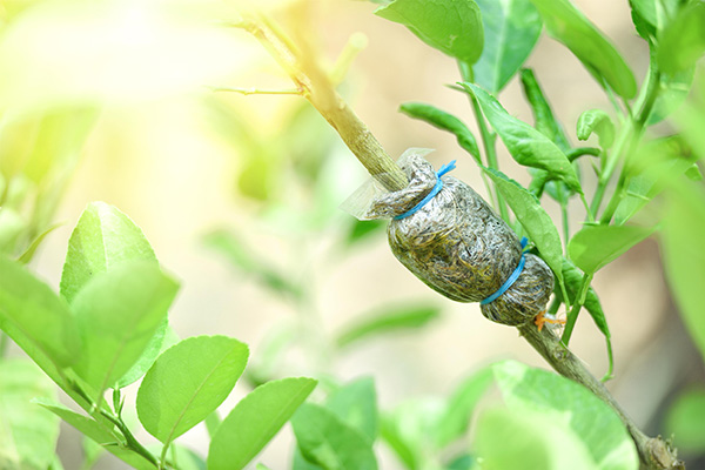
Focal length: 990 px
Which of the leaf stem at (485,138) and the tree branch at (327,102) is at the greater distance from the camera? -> The leaf stem
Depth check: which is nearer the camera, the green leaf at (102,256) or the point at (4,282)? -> The point at (4,282)
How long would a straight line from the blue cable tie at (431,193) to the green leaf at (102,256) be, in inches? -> 6.1 inches
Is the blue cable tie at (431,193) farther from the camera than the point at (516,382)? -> Yes
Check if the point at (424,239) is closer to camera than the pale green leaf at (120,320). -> No
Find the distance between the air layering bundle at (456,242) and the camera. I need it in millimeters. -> 464 millimeters
